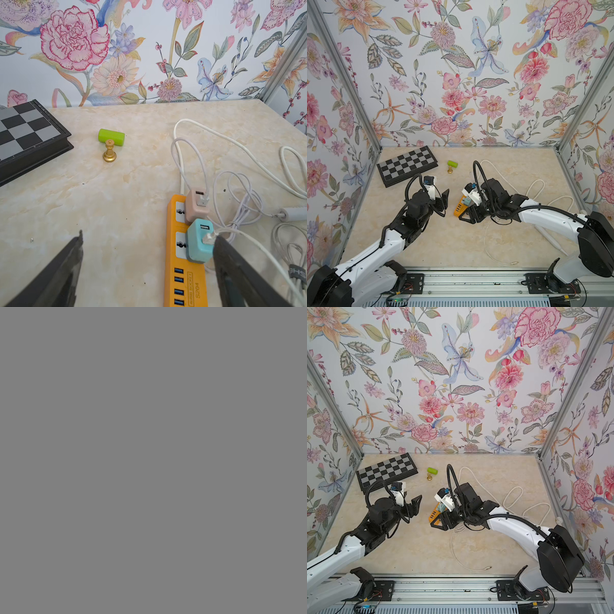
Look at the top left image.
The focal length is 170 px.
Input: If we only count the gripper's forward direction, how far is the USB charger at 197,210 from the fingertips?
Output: About 12.1 centimeters, forward only.
